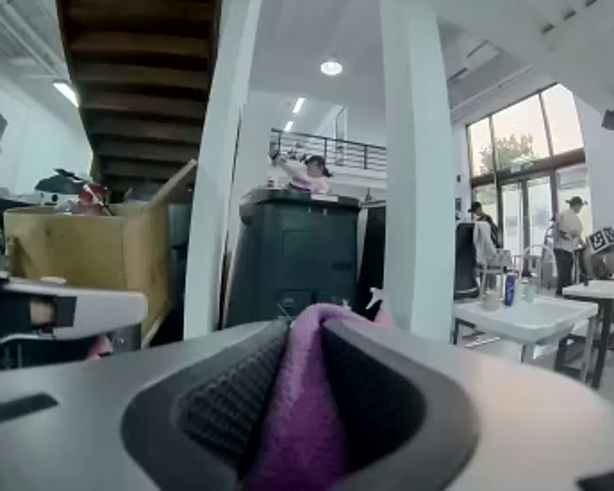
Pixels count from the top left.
**Judging from the image, how far is the spot at 459,315 from the spot at 70,133 (centimetres)? Round it.**
380 cm

**How far does the camera sit from the spot at 111,108 (centimetres)? Round it.**
182 cm

**How much deeper does the spot at 70,133 sit in the image than the spot at 104,27 (centimetres)? Round it.**
86 cm

**What's the depth to the spot at 459,315 (centimetres)? Round it.**
129 cm

**Say which is nearer to the lens: the spot at 90,275 or the spot at 318,202.**
the spot at 90,275

**Determine whether the spot at 332,45 is positioned at a distance of less than 700 cm from the camera. (Y/N)**
Y

**For the log: distance between the spot at 332,45 and the spot at 90,275 (centimetres)? Round it.**
432 cm

